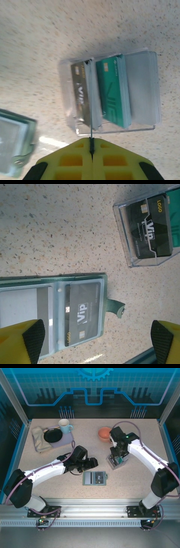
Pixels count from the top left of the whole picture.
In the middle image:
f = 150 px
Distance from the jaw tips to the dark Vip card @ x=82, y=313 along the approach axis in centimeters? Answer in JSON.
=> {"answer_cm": 8.7}
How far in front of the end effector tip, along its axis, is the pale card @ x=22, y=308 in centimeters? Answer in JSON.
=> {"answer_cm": 5.3}
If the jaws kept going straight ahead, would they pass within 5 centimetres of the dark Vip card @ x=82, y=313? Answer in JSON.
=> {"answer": false}
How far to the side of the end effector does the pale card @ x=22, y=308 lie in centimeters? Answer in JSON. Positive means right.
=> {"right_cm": -8.0}
